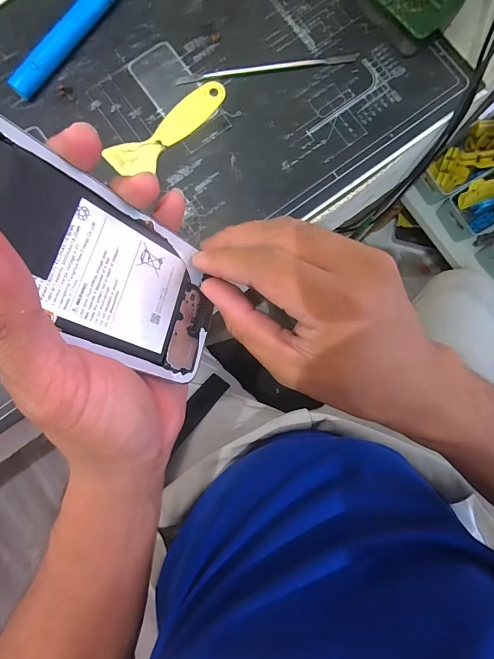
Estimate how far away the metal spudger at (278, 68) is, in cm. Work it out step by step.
Endpoints: (177, 80), (356, 58)
Real span ≈ 17.0 cm
Span in pixels = √((356 − 177)² + (80 − 58)²) = 180 px
Focal length ≈ 340 px
Distance from the camera = focal length × real span ÷ span in pixels = 340 × 17.0 ÷ 180 = 32.1 cm
